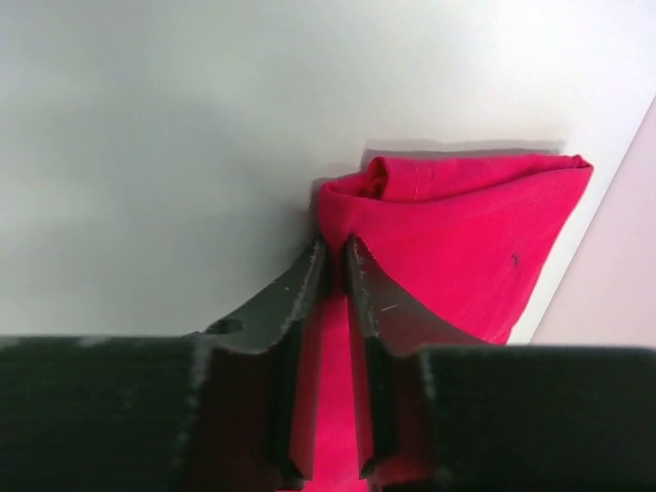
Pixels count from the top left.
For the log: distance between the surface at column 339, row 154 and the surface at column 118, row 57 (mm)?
74 millimeters
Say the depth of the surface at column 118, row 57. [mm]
87 millimeters
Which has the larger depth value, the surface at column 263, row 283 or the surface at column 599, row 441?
the surface at column 263, row 283
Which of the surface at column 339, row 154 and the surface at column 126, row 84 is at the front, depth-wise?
the surface at column 126, row 84
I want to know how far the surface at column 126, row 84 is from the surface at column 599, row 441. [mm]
104 millimeters
